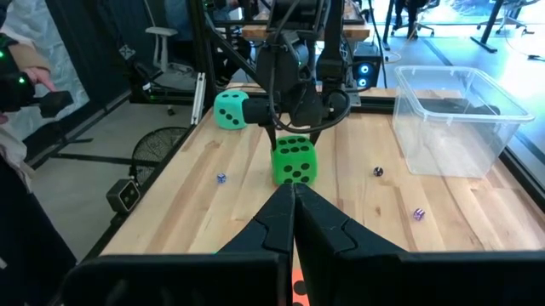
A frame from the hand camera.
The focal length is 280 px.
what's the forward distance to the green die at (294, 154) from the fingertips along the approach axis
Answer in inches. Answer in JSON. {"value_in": 14.7}
